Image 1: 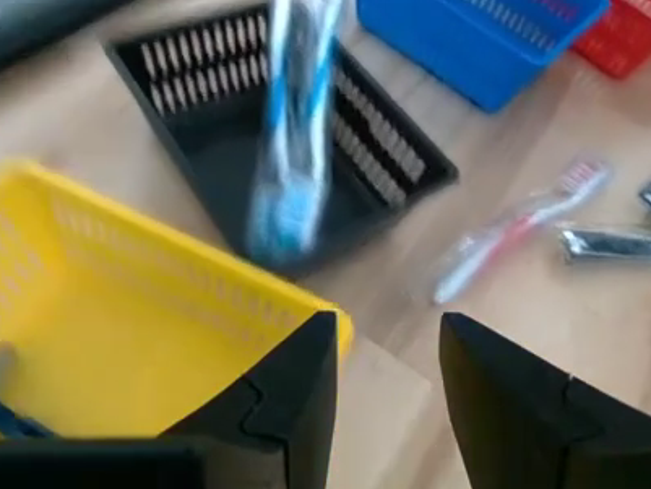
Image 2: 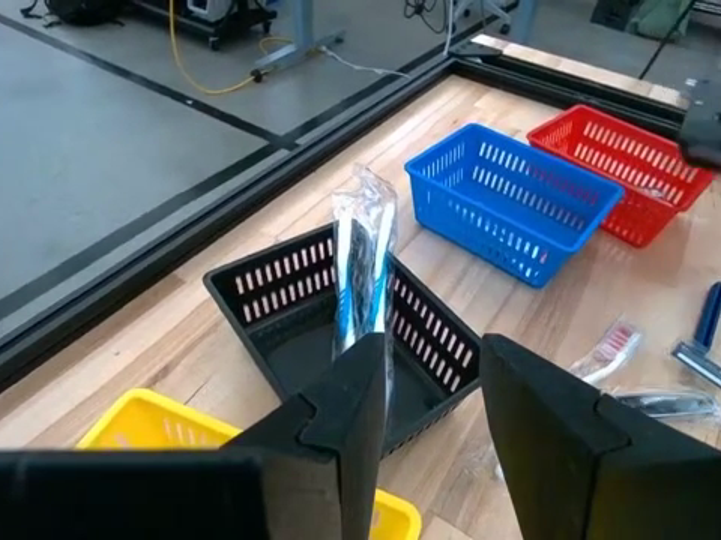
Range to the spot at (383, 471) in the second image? 27.4 cm
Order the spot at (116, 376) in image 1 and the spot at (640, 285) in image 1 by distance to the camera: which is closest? the spot at (116, 376) in image 1
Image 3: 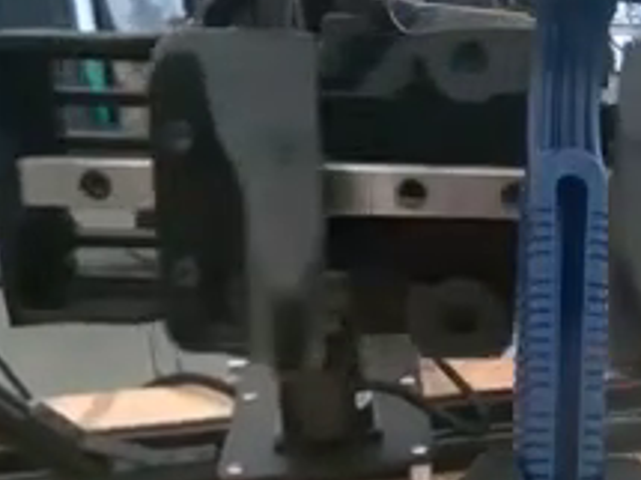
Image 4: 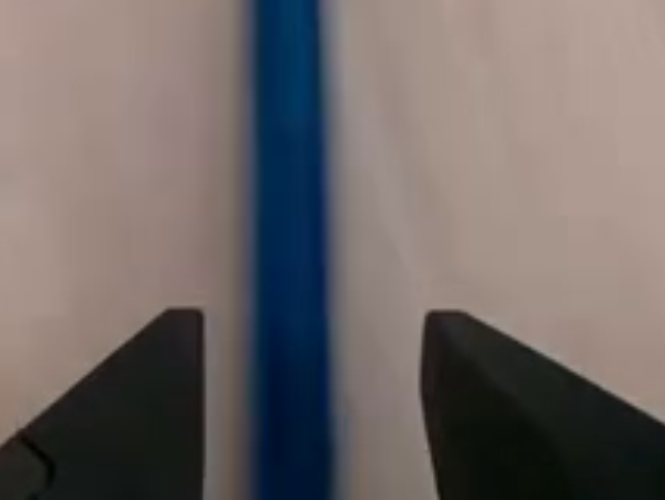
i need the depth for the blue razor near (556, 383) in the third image 9.8 cm
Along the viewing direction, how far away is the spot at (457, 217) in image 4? 14.1 cm
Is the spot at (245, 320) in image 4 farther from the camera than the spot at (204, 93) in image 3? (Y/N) N
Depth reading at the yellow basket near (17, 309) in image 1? 23.2 cm
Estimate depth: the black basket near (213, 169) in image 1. 29.4 cm
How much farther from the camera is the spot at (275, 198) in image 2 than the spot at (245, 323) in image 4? 32.2 cm
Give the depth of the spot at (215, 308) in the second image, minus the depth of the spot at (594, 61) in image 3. 24.7 cm
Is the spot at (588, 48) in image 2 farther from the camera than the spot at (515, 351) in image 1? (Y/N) Y
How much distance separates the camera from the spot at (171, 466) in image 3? 58.3 cm
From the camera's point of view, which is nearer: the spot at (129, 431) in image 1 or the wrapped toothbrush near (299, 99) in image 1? the spot at (129, 431) in image 1
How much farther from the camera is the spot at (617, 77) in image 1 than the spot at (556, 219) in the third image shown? 29.6 cm
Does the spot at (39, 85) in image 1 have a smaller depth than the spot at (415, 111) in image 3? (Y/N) N
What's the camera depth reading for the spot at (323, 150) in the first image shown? 26.3 cm
